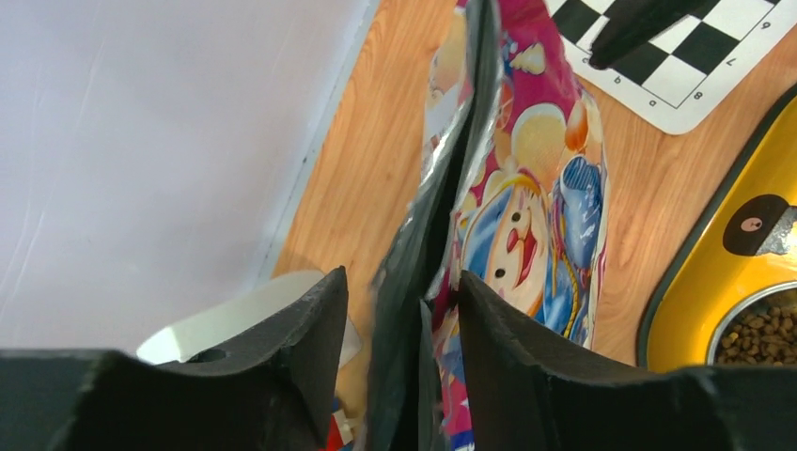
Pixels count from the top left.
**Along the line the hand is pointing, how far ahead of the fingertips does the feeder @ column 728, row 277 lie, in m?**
0.082 m

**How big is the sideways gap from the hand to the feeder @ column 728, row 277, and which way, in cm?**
24.4 cm to the right

